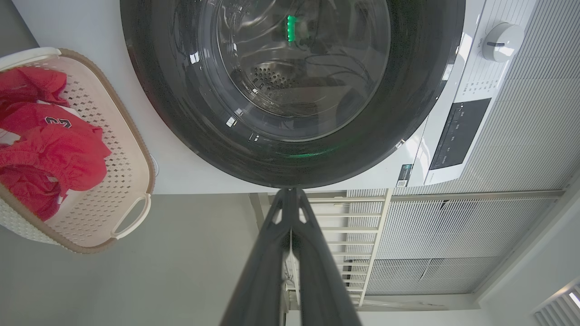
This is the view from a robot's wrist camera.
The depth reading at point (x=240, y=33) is 0.402 metres.
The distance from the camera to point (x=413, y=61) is 0.344 metres.
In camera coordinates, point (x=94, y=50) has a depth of 0.407 metres.
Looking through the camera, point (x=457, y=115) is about 0.567 metres away.
